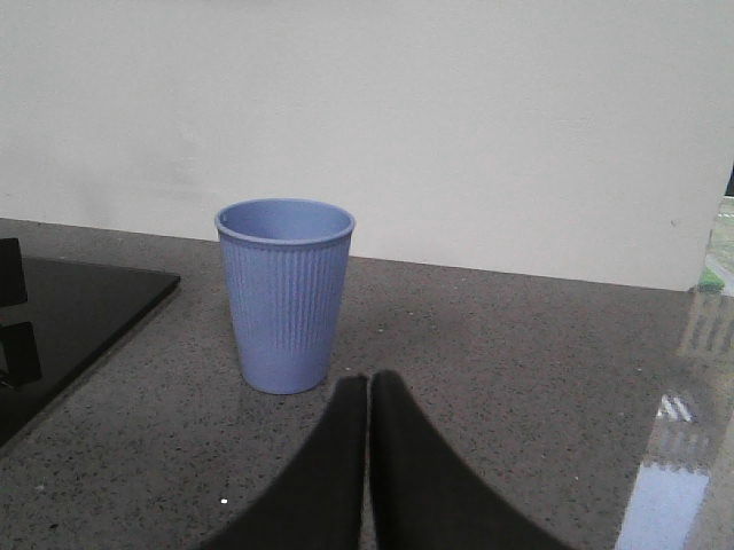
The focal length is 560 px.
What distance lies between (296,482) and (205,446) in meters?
0.259

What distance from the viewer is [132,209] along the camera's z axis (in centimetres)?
59.2

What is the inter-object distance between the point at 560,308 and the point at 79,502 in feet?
1.260

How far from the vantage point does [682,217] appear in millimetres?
519

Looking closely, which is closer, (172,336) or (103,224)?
(172,336)

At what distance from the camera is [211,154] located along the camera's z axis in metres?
0.560

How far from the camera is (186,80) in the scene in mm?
538

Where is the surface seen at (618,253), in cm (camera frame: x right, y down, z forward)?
(23.7, -0.9, 54.2)

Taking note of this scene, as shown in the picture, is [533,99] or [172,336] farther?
[533,99]

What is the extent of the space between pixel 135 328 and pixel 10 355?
0.080 meters

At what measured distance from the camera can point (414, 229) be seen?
1.853ft

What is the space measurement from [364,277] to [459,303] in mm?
93

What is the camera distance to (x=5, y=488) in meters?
0.268

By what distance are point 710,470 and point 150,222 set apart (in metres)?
0.530

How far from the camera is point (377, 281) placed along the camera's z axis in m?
0.522

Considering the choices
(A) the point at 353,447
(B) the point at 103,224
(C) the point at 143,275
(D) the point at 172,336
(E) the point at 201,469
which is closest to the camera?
(A) the point at 353,447

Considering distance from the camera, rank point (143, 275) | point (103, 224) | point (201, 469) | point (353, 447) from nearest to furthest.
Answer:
point (353, 447)
point (201, 469)
point (143, 275)
point (103, 224)

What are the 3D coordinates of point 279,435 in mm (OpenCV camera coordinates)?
(-51, 97, 314)

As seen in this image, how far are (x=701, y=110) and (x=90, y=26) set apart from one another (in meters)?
0.554

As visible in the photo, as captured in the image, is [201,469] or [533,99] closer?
[201,469]

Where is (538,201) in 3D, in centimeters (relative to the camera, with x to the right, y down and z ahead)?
(15.9, -5.9, 53.5)

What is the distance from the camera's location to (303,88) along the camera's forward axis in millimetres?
529

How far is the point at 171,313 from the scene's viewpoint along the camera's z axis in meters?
0.441
